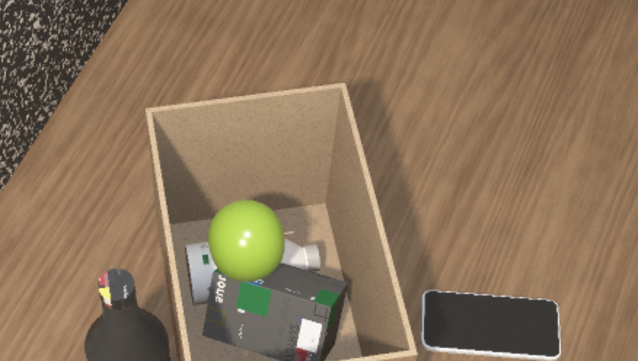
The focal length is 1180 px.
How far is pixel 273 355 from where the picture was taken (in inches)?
47.03

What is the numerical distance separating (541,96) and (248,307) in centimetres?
50.0

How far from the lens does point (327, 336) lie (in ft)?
3.886

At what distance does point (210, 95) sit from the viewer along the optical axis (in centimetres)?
144.0

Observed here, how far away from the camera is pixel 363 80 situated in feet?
4.813

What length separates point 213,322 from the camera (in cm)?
120.2

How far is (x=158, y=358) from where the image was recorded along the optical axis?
3.400 ft

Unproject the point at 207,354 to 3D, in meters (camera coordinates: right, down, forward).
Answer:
(-0.119, 0.186, 1.249)

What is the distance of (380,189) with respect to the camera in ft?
4.532

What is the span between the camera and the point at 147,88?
144.0 centimetres

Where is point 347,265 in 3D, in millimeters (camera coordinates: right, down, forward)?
(31, 92, 1276)

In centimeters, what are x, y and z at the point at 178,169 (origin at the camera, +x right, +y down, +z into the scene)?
(-14.9, -1.2, 124.4)

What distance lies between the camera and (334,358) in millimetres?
1257
